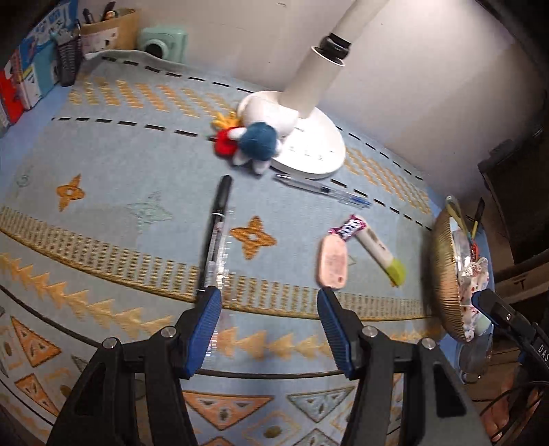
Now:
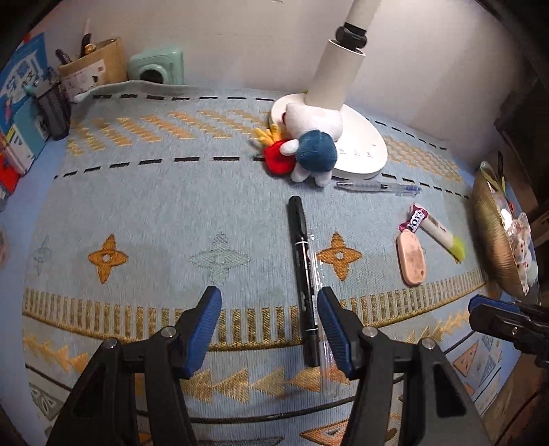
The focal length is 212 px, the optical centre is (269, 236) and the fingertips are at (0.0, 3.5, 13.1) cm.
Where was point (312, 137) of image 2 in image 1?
[256, 128]
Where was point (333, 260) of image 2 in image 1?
[244, 238]
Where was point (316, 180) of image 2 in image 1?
[253, 167]
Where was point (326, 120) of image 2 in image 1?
[277, 116]
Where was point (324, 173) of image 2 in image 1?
[262, 162]
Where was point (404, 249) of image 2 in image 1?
[325, 251]
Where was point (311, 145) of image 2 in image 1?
[252, 134]
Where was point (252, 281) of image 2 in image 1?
[167, 236]
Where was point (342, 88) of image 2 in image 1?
[316, 93]
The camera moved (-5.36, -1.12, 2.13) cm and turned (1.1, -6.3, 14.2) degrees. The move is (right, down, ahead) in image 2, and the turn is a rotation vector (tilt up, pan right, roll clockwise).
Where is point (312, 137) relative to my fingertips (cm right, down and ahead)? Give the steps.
In image 1: (256, 128)
Lens distortion: too large to triangulate
Depth ~ 16.5 cm
Right of the camera ~ 3.7 cm
Down from the camera ~ -8.5 cm
Offset = (right, down, depth) - fingertips = (3.7, -8.5, 16.5) - (0.0, 3.5, 13.1) = (3.7, -12.0, 3.4) cm
Between the fingers? no
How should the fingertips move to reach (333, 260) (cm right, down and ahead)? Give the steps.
In image 1: (244, 238)
Lens distortion: small
Corrected for the turn = (244, 238) rotated by (-1.1, 6.3, -14.2) degrees = (269, 245)
Parallax in x = 269 - 333 = -64 px
Pixels from centre = 269 - 269 = 0 px
Depth = (focal length * move right - pixels from centre * move ahead) / parallax = (212 * (-5.36) - 0 * 2.13) / (-64) = (-1136.32 - 0) / (-64) = -1136.32 / (-64) = 17.8 cm
Right of the camera ~ 5.5 cm
Down from the camera ~ 2.1 cm
Offset = (right, down, depth) - fingertips = (5.5, 2.1, 17.8) - (0.0, 3.5, 13.1) = (5.5, -1.4, 4.7) cm
Between the fingers? no
